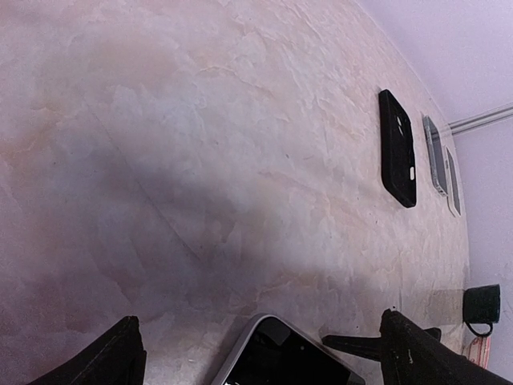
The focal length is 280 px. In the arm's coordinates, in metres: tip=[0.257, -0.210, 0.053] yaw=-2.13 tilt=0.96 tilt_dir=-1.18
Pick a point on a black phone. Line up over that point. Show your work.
Black phone: pixel (271, 353)
Where the gripper would land: (199, 316)
Gap right in the picture ≈ 0.041 m
Gap up in the picture ≈ -0.025 m
Picture right, in the arm's axes = (cos(yaw), sin(yaw)) = (cos(-2.13), sin(-2.13)) = (-0.531, -0.848)
Picture up, in the arm's axes = (-sin(yaw), cos(yaw)) = (0.848, -0.531)
Move = gap right × picture right + gap up × picture up = 0.041 × (-0.531, -0.848) + (-0.025) × (0.848, -0.531) = (-0.043, -0.021) m
New position = tip + move = (0.257, -0.210) + (-0.043, -0.021) = (0.214, -0.231) m
Length of the move = √((-0.043)² + (-0.021)²) = 0.048 m
Lined up already (within 0.02 m)? 0.048 ≥ 0.02, so no
